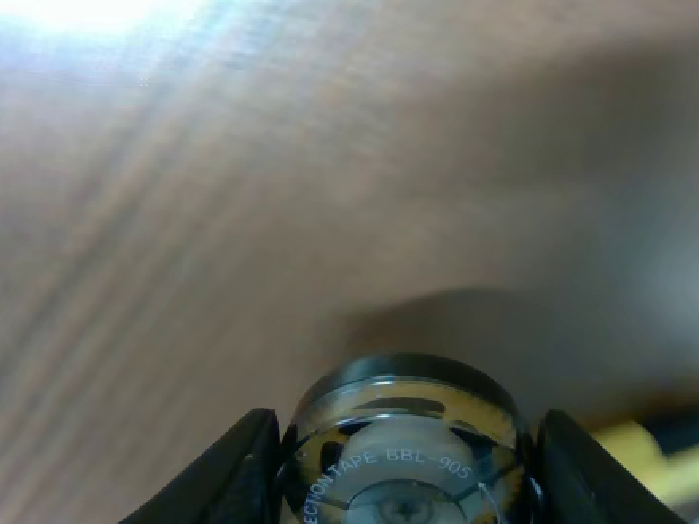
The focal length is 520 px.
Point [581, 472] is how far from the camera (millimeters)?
64 millimeters from the camera.
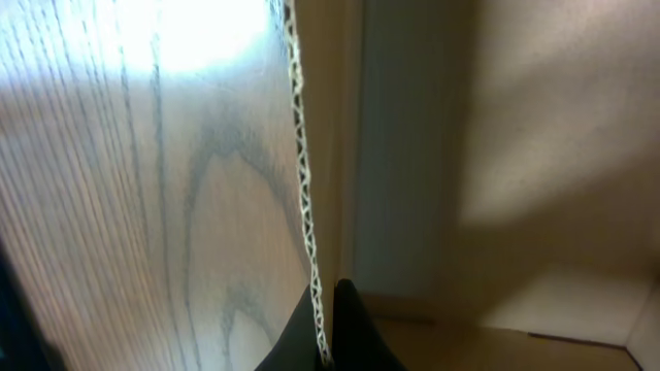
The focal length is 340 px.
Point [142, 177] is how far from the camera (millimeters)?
168 millimeters from the camera.
